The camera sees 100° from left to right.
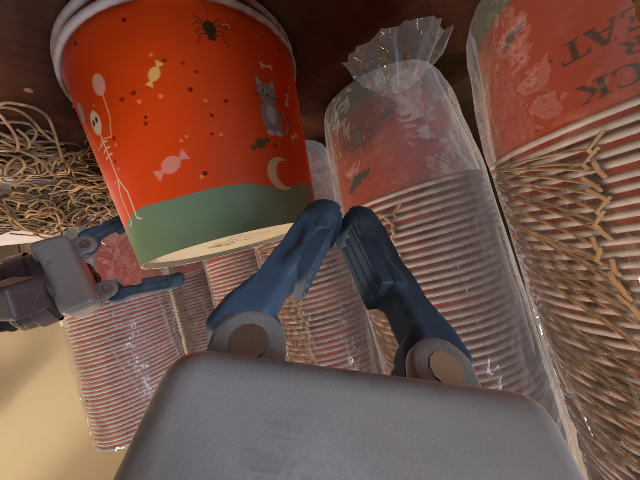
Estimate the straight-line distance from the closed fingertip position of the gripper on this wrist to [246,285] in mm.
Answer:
58

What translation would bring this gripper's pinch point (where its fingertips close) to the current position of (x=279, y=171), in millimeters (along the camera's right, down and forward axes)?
(-35, -36, 53)

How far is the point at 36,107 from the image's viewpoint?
0.694 feet

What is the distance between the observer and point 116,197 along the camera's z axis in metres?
0.171

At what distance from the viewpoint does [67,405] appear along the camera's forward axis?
5.411 ft

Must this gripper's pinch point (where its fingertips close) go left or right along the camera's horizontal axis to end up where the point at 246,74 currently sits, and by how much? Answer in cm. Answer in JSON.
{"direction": "left", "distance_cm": 5.4}

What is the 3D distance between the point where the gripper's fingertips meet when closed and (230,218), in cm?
7.0

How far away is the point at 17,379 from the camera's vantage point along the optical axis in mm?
1530

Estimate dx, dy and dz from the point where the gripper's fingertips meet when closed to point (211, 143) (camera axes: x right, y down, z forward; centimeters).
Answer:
(-7.1, -4.7, 3.1)

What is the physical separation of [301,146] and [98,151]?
131mm

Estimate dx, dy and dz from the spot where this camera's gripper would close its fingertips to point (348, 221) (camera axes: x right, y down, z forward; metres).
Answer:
(0.003, 0.001, -0.013)

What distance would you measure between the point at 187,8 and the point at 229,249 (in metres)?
0.196

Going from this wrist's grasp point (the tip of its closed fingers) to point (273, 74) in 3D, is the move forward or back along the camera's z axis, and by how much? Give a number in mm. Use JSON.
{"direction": "forward", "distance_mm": 61}

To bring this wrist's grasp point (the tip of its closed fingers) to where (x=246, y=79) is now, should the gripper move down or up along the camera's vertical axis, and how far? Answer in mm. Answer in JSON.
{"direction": "up", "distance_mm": 91}

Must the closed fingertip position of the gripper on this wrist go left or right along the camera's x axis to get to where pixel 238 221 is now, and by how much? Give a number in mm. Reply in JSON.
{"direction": "left", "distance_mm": 57}

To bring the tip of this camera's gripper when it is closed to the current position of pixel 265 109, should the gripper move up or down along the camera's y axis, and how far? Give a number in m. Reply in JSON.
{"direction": "up", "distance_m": 0.076}

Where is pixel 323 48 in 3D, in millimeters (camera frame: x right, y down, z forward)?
(3, -169, 236)

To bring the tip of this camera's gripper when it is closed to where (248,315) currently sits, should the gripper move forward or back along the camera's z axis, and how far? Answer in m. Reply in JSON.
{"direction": "back", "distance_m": 0.054}

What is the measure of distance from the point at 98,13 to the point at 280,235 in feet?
0.658

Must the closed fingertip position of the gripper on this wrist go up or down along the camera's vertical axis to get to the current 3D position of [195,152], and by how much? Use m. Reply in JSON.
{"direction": "up", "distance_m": 0.041}
